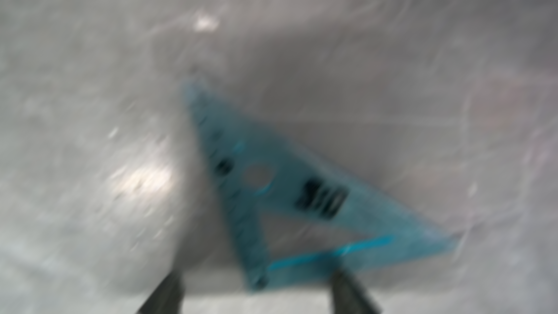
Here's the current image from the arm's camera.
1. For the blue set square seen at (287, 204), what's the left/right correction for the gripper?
Right 1.1 cm.
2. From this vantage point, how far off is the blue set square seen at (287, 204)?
About 7.8 cm.
